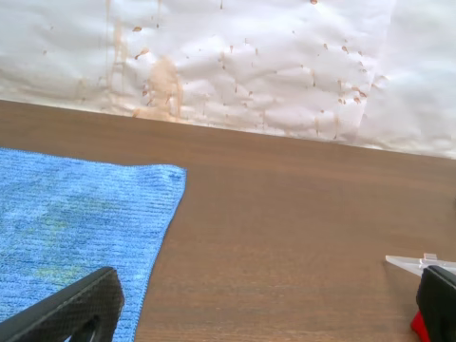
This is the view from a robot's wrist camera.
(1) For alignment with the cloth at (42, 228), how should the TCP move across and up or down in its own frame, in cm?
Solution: 24.1 cm left and 12.0 cm down
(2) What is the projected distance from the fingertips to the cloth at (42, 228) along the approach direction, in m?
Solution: 0.172 m
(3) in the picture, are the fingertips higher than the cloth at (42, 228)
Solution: no
